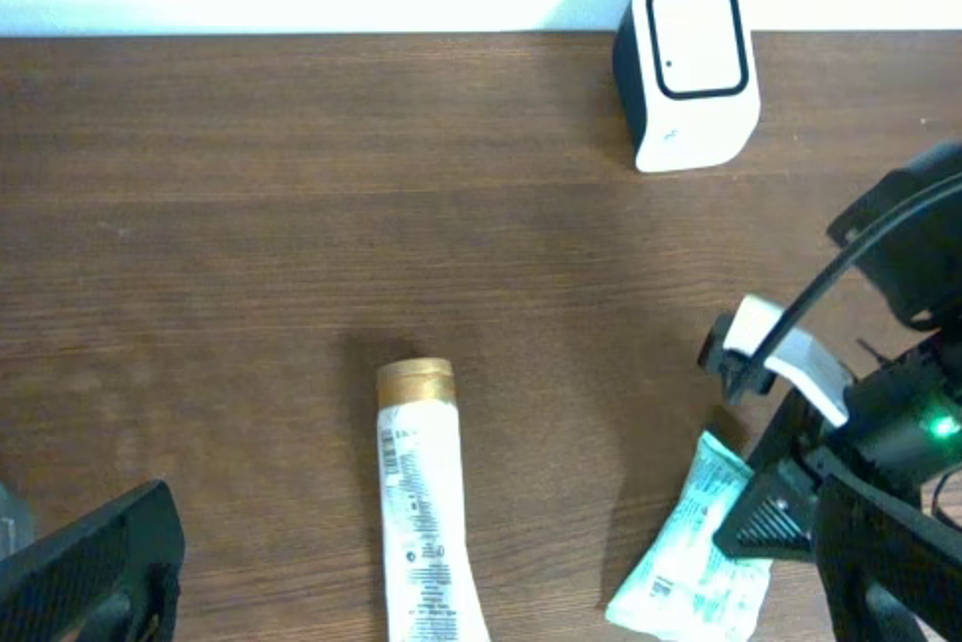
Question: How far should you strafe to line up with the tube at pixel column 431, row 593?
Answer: I'd say 1.5 inches left.

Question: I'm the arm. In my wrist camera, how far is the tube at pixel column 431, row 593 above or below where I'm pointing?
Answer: Roughly 9.1 inches down.

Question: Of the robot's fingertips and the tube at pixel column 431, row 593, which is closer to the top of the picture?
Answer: The robot's fingertips are closer to the top edge than the tube at pixel column 431, row 593.

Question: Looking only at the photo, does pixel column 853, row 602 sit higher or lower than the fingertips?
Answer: Pixel column 853, row 602 is lower in the photo.

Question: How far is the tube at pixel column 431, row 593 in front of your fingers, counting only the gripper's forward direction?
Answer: The tube at pixel column 431, row 593 is 6.6 inches ahead.

